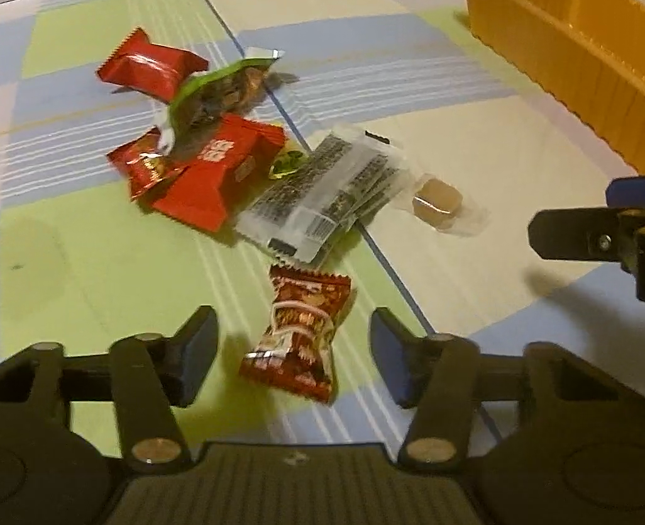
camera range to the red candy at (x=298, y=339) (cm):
17.1
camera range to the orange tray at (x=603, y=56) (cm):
23.7
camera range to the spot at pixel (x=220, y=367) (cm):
17.7
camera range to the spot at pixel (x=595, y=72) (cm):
25.4
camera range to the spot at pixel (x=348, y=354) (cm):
18.6
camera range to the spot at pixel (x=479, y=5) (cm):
33.1
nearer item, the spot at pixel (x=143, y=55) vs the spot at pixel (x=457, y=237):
spot at pixel (x=457, y=237)
